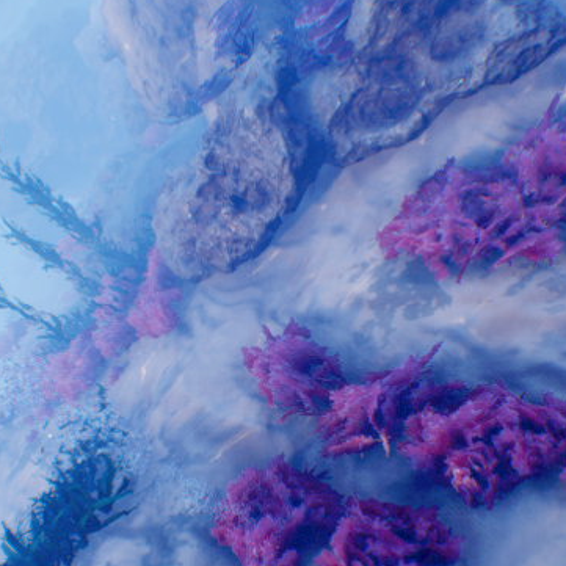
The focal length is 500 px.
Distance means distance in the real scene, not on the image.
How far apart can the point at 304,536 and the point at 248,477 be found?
0.85 m

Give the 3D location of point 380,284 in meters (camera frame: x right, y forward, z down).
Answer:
(1.26, 6.92, 0.08)

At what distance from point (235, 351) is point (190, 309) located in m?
2.09

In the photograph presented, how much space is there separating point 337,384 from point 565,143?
11.4 ft

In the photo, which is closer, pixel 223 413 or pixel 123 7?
pixel 223 413

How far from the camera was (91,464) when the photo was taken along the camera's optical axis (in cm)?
753

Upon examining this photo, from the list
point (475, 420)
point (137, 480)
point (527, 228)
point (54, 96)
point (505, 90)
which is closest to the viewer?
point (475, 420)

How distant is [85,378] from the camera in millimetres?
10970

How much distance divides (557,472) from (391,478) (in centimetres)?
149

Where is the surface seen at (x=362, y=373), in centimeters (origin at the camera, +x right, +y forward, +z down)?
(96, 619, 116)

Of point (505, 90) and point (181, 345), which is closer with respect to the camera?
point (505, 90)

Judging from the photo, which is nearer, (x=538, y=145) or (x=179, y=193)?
(x=538, y=145)

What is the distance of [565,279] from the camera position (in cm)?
557

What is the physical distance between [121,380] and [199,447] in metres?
4.58

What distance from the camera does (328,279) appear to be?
7767 mm

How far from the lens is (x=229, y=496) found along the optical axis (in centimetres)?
521

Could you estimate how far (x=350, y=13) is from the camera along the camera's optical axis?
7848 mm

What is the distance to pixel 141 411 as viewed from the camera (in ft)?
28.1

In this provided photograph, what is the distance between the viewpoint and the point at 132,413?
893 cm

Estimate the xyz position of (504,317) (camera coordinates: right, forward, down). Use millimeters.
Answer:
(2321, 5608, 421)

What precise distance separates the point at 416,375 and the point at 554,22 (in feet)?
15.5

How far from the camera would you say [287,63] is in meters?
8.56

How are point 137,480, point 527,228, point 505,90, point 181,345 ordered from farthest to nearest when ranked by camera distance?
point 181,345 → point 505,90 → point 137,480 → point 527,228
